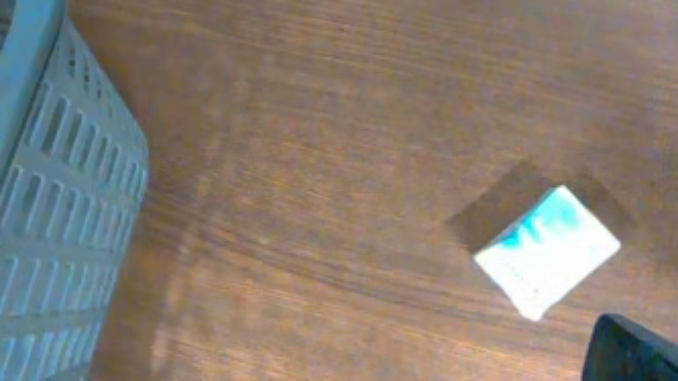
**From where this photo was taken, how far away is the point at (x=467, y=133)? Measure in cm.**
Approximately 49.2cm

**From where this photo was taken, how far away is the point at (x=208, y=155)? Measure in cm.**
Approximately 49.5cm

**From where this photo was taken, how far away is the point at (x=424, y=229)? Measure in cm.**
Approximately 48.0cm

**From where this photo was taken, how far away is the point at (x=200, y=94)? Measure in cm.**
Approximately 50.4cm

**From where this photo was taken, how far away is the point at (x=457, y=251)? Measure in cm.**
Approximately 47.7cm

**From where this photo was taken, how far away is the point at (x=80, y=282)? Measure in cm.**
Approximately 37.0cm

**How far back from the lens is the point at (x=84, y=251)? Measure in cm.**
Approximately 36.2cm

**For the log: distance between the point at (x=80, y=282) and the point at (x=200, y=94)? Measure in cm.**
Approximately 18.9cm

